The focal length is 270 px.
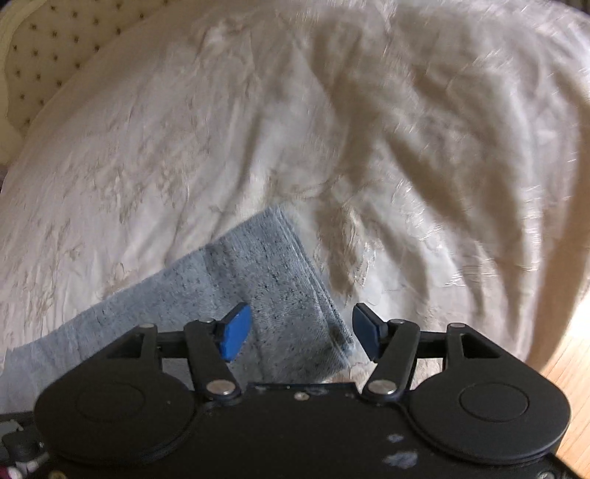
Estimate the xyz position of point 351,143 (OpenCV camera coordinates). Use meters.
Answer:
(0.036, -0.078, 0.200)

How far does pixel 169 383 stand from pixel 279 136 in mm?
227

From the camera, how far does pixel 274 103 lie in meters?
0.255

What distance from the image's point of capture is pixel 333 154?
20.7 centimetres

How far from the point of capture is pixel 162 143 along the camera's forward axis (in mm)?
302

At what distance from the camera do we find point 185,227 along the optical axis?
235 mm

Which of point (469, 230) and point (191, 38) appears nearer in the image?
point (469, 230)

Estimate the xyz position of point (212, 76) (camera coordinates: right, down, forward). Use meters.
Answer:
(-0.137, -0.251, 0.338)

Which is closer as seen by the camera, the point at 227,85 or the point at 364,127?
the point at 364,127

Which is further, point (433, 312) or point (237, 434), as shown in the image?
point (433, 312)

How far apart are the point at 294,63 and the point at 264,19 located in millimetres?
220

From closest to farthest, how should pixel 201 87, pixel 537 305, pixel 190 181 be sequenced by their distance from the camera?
1. pixel 537 305
2. pixel 190 181
3. pixel 201 87

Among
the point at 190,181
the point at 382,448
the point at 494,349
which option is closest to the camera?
the point at 382,448

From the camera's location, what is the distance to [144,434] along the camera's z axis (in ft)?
0.120

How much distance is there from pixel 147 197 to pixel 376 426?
0.304 metres

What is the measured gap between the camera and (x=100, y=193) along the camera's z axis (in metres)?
0.308

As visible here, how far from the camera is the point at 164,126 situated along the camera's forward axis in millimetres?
320

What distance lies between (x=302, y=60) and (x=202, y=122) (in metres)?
0.138

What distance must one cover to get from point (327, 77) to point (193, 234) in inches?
7.68

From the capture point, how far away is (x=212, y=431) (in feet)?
0.139

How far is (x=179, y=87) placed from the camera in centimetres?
36.1

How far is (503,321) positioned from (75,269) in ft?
1.435

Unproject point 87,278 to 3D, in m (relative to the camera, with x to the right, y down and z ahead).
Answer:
(-0.257, 0.041, 0.250)
